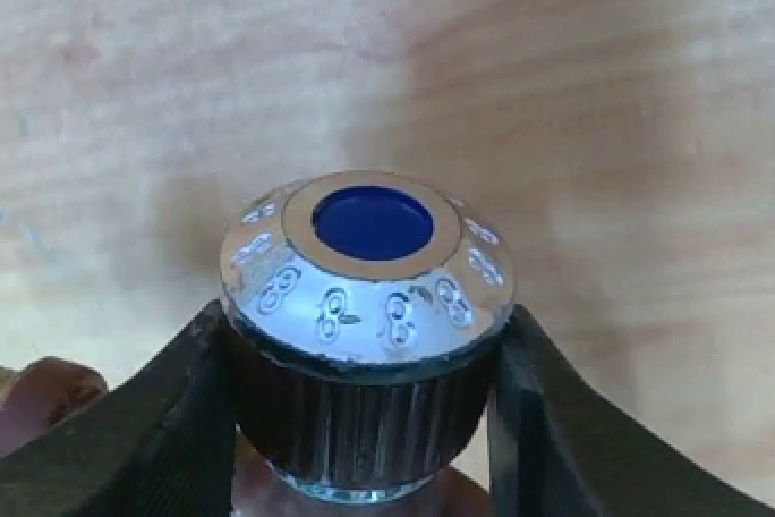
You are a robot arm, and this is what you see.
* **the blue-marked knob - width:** 31 mm.
